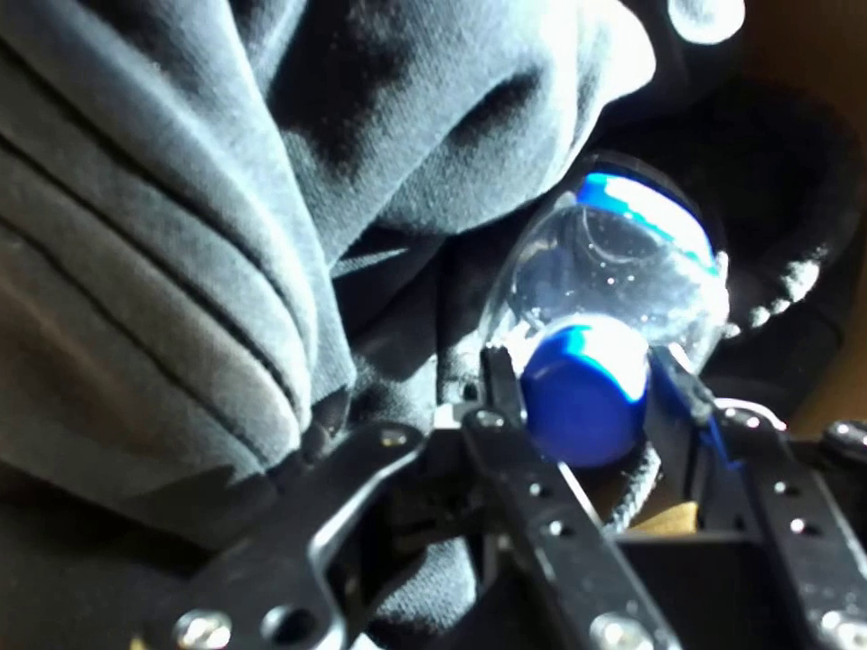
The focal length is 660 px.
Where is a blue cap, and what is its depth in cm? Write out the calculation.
Pixel: (585, 373)
Edges: (583, 317), (583, 467)
Size in pixels = 467 − 317 = 150 px
True size ≈ 3.7 cm
Depth = focal length × true size / size in pixels = 660 × 3.7 / 150 = 16.3 cm
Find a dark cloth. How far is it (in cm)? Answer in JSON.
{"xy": [175, 163], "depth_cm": 11.4}
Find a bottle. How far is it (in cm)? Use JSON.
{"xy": [609, 287], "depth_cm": 18.9}
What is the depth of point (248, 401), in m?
0.129
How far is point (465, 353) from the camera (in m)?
0.208
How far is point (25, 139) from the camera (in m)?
0.109
